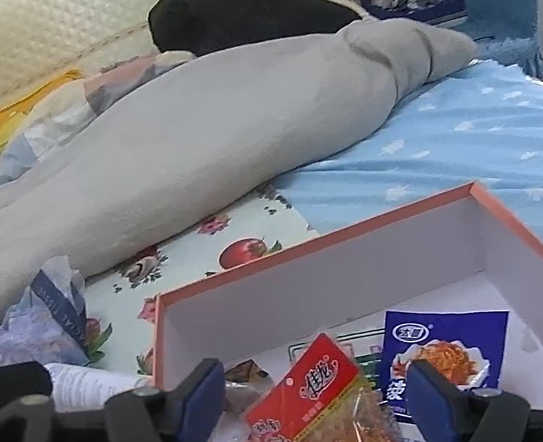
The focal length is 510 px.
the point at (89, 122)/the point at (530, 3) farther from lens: the point at (530, 3)
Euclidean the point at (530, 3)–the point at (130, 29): 148.0 cm
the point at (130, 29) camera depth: 186.4 cm
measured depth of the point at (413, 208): 47.7 cm
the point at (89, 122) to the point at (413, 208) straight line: 83.8 cm
